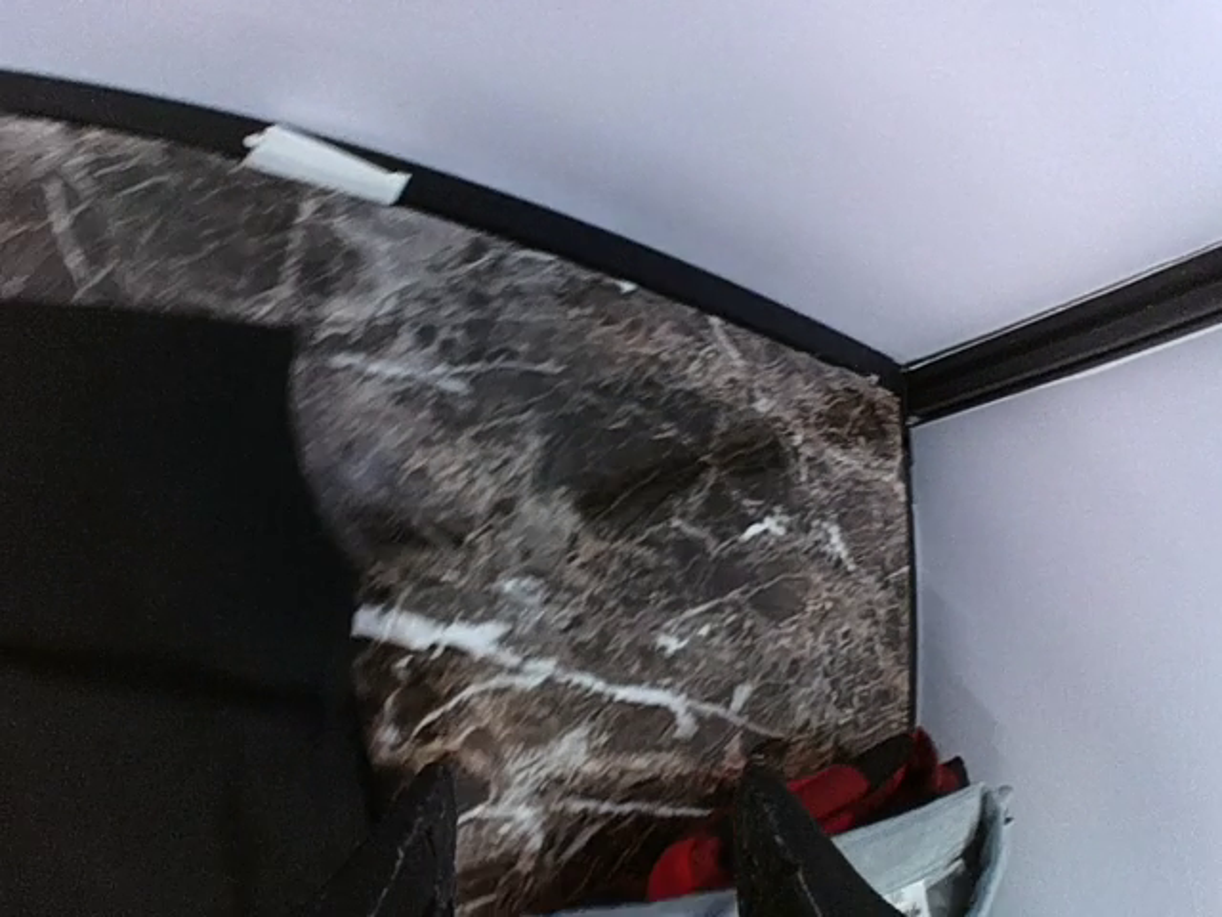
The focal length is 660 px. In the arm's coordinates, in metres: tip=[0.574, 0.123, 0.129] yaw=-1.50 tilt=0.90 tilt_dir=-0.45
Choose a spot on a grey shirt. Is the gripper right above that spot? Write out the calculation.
Grey shirt: pixel (898, 870)
Where the gripper would land: (409, 723)
Offset right in the image ~ 0.149 m
Offset up in the image ~ -0.063 m
Image right, in the arm's axes = (cos(yaw), sin(yaw)) = (cos(-1.50), sin(-1.50)) = (0.071, -0.997)
Image up, in the arm's axes = (-sin(yaw), cos(yaw)) = (0.997, 0.071)
Move = offset right * image right + offset up * image up = 0.149 * (0.071, -0.997) + (-0.063) * (0.997, 0.071) = (-0.052, -0.153) m
Goal = tip + move = (0.574, 0.123) + (-0.052, -0.153) = (0.522, -0.030) m
Length of the move = sqrt((-0.052)**2 + (-0.153)**2) = 0.162 m
Lined up (within 0.02 m)? 0.162 >= 0.02, so no
